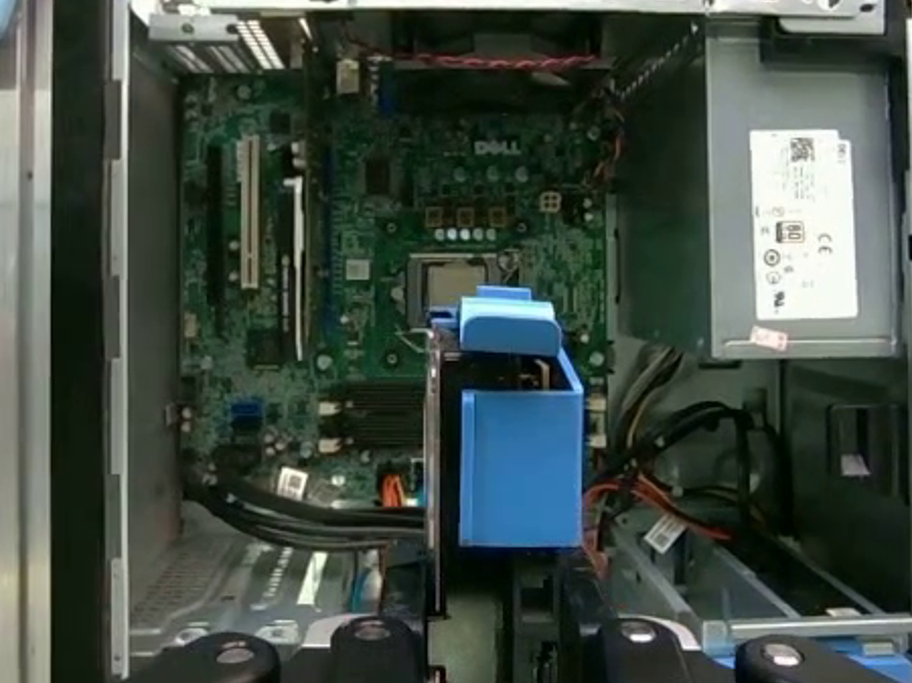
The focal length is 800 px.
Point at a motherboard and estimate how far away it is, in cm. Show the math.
Position in the image: (351, 205)
Edges: (183, 284), (606, 284)
Apparent size = 606 − 183 = 423 px
Physical size ≈ 24.3 cm
Distance from the camera = focal length × physical size ÷ apparent size = 800 × 24.3 ÷ 423 = 46.0 cm
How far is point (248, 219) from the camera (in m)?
0.444
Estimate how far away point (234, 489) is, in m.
0.390
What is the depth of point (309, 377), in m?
0.456
